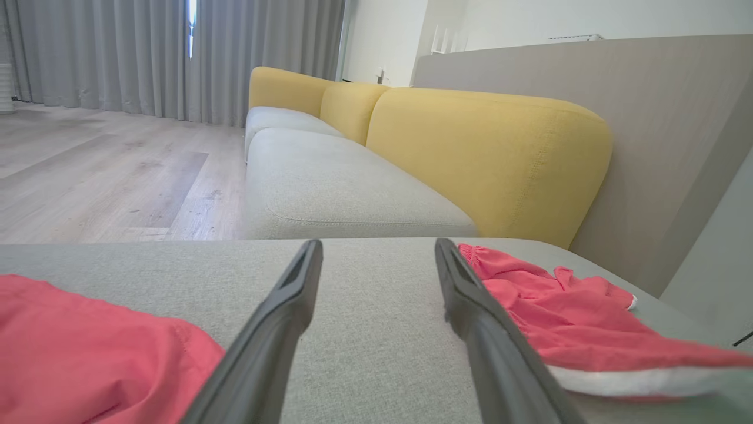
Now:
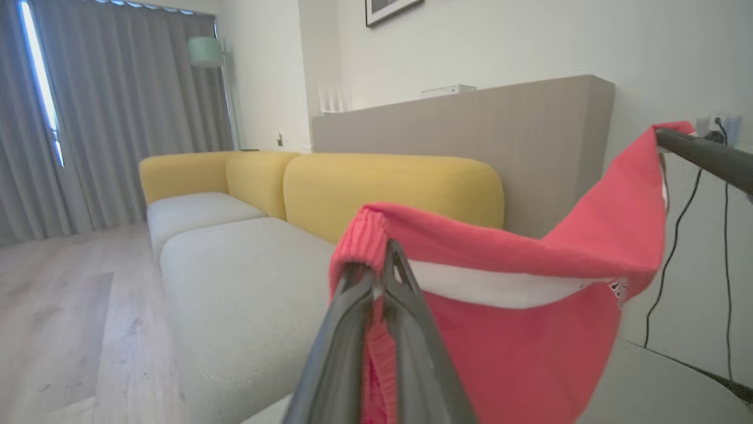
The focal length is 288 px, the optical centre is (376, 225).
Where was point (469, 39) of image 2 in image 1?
out of view
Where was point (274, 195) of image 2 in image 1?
[361, 122]
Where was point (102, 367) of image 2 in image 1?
[181, 211]
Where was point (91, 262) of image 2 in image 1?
[193, 142]
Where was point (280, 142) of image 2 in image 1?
[380, 80]
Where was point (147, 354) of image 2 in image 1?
[218, 215]
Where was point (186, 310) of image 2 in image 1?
[264, 168]
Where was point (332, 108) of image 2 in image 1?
[443, 49]
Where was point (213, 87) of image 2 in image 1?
[333, 17]
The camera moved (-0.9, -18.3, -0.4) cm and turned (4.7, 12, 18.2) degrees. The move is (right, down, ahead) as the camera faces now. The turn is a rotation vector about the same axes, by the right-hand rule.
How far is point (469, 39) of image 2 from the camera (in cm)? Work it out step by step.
In image 1: out of view, so can't triangulate
Depth by eye ~ 119.3 cm
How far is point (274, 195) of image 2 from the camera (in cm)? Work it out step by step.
In image 1: (361, 122)
Lens distortion: small
Corrected for the turn = (361, 122) rotated by (-4.7, -12, -18.2) degrees = (272, 163)
Parallax in y = 163 - 195 = -32 px
Pixels from centre = 163 - 225 = -62 px
Depth = (focal length * move down - pixels from centre * move ahead) / parallax = (288 * (-18.3) - (-62) * (-0.4)) / (-32) = (-5270.4 - 24.8) / (-32) = -5295.2 / (-32) = 165.5 cm
